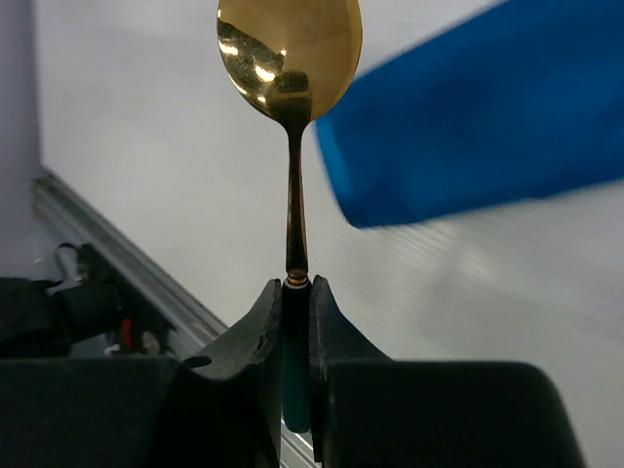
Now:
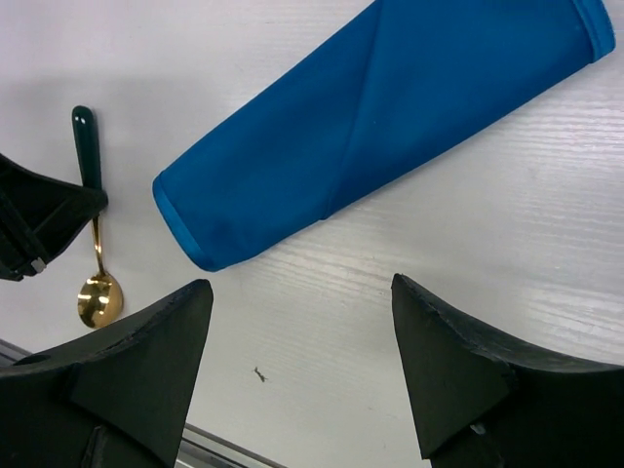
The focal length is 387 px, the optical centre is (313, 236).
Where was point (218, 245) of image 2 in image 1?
[390, 199]
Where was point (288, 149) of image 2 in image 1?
[538, 93]
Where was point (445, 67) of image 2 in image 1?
out of view
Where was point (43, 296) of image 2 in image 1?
[178, 195]
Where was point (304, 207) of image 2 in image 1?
[530, 181]
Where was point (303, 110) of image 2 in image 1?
[591, 34]
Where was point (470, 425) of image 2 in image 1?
on the gripper
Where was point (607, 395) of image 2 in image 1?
on the gripper
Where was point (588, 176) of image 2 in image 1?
out of view
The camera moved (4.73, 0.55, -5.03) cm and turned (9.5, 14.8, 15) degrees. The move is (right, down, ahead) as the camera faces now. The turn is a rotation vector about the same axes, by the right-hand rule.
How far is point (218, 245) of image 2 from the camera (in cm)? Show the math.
In image 1: (390, 199)
Lens distortion: small
Corrected for the turn = (390, 199) rotated by (-9.5, -14.8, -15) degrees = (286, 258)
Parallax in x = 286 - 218 = 68 px
Pixels from centre = 286 - 313 = -27 px
Depth = (focal length * move right - pixels from centre * move ahead) / parallax = (387 * 4.73 - (-27) * (-5.03)) / 68 = (1830.51 - 135.81) / 68 = 1694.7 / 68 = 24.9 cm
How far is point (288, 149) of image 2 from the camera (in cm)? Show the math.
In image 1: (538, 93)
Lens distortion: small
Corrected for the turn = (538, 93) rotated by (-9.5, -14.8, -15) degrees = (383, 138)
Parallax in x = 383 - 288 = 95 px
Pixels from centre = 383 - 313 = 70 px
Depth = (focal length * move right - pixels from centre * move ahead) / parallax = (387 * 4.73 - 70 * (-5.03)) / 95 = (1830.51 - (-352.1)) / 95 = 2182.61 / 95 = 23.0 cm
